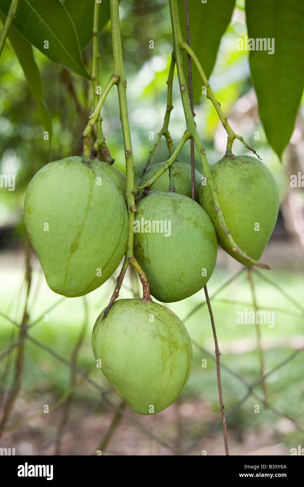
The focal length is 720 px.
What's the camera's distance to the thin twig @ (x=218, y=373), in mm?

Maybe 555 mm.

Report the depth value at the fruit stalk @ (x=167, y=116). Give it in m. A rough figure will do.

The depth is 0.62 m.

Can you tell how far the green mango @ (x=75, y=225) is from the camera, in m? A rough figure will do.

Somewhere near 0.50 m.

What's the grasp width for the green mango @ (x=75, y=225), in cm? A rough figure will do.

About 7 cm across.

